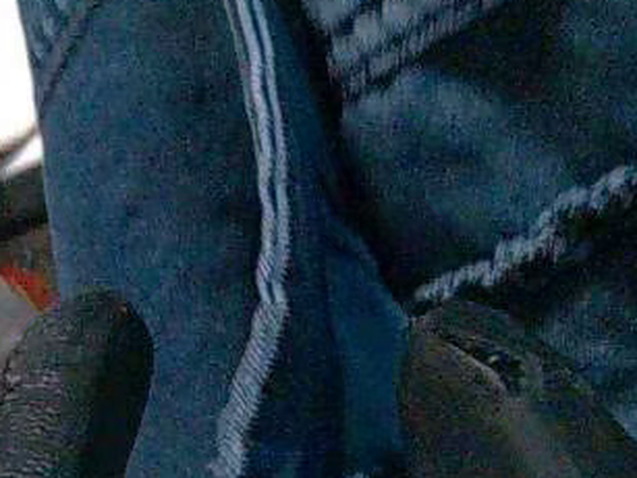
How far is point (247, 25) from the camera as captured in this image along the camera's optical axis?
0.395 ft

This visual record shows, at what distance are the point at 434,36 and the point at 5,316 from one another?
0.753 feet

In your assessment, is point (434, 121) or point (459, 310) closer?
point (459, 310)

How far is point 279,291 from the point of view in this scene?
0.349 feet

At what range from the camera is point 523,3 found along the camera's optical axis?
11.8 cm

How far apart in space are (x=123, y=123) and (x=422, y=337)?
0.077 metres

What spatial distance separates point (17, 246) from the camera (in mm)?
314

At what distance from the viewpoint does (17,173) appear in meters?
0.303

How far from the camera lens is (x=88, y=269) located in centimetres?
15.6

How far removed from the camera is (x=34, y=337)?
0.082 m

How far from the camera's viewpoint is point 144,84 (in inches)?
5.72

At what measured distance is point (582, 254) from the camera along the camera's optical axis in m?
0.131

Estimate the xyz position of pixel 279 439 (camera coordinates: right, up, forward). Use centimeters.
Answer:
(-0.5, -2.3, 9.7)

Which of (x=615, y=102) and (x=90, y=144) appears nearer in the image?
(x=615, y=102)

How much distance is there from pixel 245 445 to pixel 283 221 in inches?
1.28

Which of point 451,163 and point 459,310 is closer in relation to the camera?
point 459,310

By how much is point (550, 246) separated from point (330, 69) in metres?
0.044

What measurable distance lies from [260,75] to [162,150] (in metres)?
0.034

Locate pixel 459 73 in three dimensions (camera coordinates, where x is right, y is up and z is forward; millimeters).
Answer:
(20, 24, 127)

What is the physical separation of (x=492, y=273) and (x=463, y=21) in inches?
1.54

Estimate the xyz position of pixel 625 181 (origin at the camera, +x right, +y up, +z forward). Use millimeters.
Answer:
(42, 8, 124)
